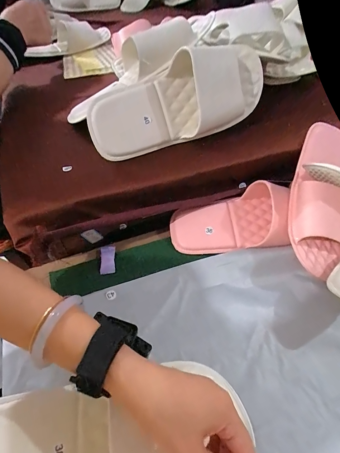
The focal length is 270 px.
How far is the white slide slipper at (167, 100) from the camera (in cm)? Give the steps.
Opposite edges: (87, 123), (262, 71)
True size across the view ≈ 26.3 cm
Size in pixels = sqrt((262 - 87)^2 + (123 - 71)^2) = 183 px
Distance = focal length * true size / size in pixels = 270 * 26.3 / 183 = 38.8 cm
